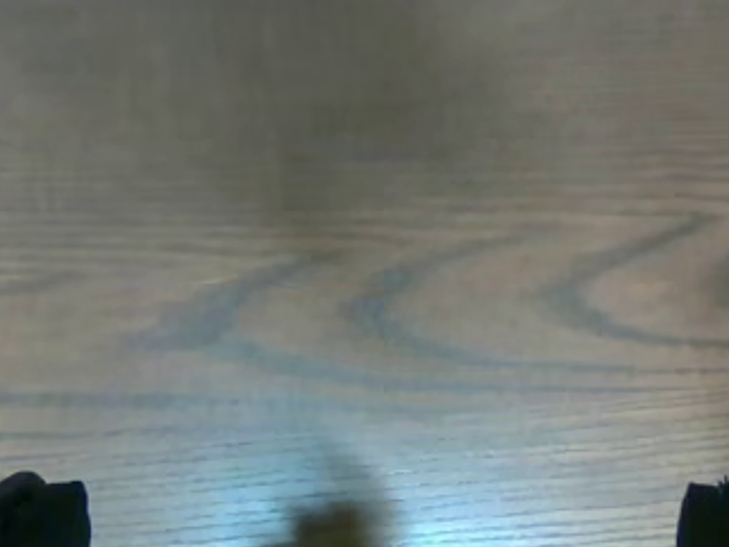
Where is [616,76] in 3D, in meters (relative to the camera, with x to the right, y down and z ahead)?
(0.150, -0.117, 0.431)

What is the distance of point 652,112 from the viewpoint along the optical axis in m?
0.428

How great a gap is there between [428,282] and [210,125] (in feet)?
0.498

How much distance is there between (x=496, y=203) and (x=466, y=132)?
0.146 ft

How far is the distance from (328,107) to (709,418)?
278mm

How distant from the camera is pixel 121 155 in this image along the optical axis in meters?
0.417

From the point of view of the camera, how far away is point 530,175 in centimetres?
42.2

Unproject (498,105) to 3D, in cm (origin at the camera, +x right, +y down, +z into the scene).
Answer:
(7.9, -9.8, 42.6)

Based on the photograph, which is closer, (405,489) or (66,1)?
(405,489)

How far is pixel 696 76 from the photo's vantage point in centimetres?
43.2

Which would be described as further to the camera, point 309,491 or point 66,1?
point 66,1

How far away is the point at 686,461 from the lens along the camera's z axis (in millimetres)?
404

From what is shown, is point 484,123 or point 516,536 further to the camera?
point 484,123

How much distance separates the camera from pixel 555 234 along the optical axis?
1.370 feet

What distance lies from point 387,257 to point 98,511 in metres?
0.203

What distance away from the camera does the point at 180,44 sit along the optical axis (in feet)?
1.396

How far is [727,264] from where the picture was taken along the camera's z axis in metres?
0.418

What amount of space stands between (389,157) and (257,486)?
0.638 feet

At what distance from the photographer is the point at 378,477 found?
39.9cm

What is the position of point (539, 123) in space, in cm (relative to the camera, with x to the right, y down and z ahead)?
(10.2, -8.7, 42.6)

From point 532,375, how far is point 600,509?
8.1 centimetres
